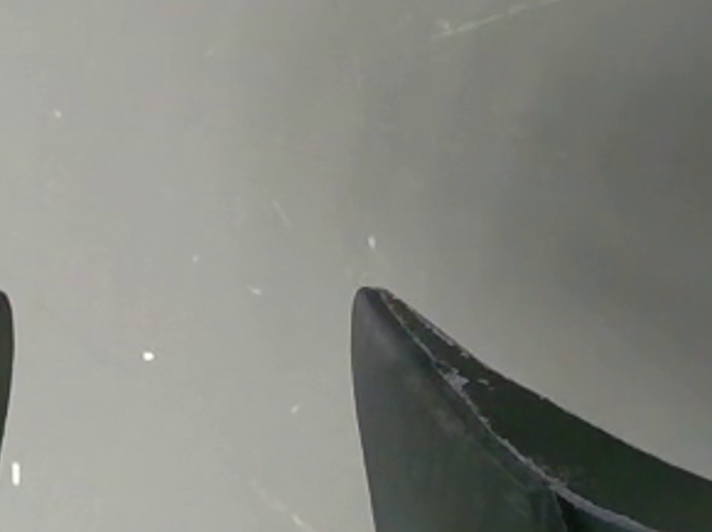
[request] Give the 3D distance separating the spot at pixel <74, 405> and the spot at pixel <273, 359>. Tell me briefly.
[reply] Best guess: 83 mm.
[request] Is the spot at pixel <688, 356> nearer than 300 mm to the camera or not? (Y/N)
[reply] Y
[request] Do you think the spot at pixel <315, 185> or the spot at pixel <374, 312> is closer to the camera? Tell me briefly.
[reply] That's the spot at pixel <374, 312>.
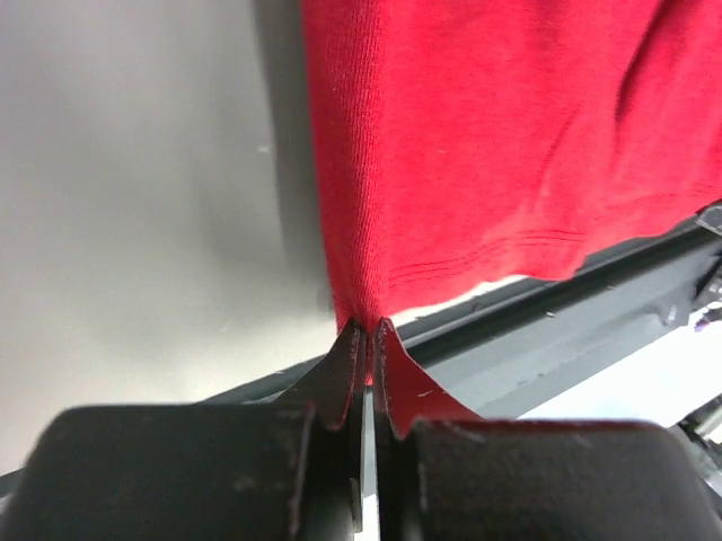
[request] Give the 3D distance separating the spot at pixel <173, 521> and the spot at pixel <685, 244>. Tell me briefly.
[reply] Best guess: 369 mm.
[request] Is the spot at pixel <0, 166> nearer than 50 mm to the camera or not? (Y/N)
[reply] N
[request] Do you think the spot at pixel <337, 512> or the spot at pixel <149, 58> is closer to the camera? Tell me briefly.
[reply] That's the spot at pixel <337, 512>.
